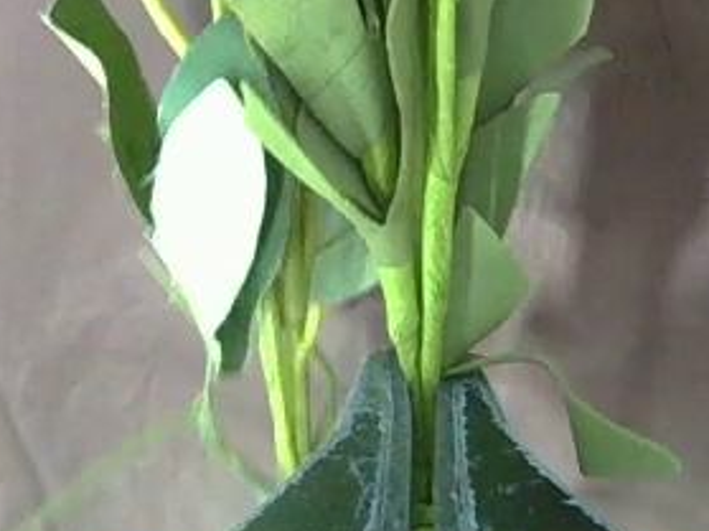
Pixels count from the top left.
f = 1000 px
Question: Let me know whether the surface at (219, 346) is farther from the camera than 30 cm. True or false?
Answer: False

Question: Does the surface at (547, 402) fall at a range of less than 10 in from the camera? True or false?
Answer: True

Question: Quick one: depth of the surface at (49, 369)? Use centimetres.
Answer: 23.1 cm

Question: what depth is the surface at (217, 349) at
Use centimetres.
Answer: 15.4 cm

